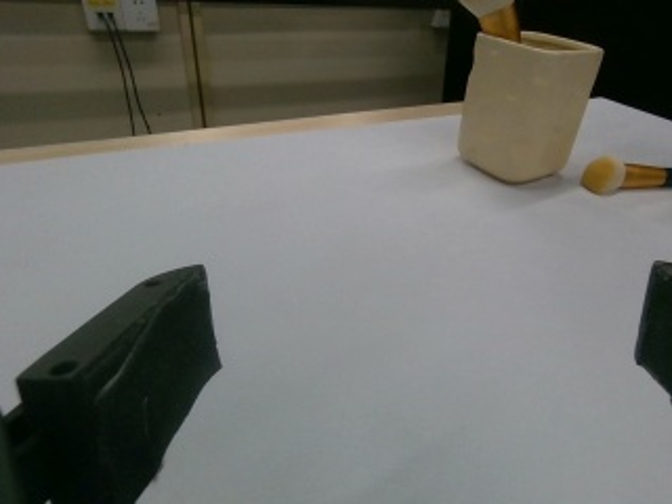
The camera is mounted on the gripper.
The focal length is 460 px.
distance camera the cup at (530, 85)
33.9 centimeters.
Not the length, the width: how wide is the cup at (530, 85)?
9.7 centimeters.
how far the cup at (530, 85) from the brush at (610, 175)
11.2 centimeters.
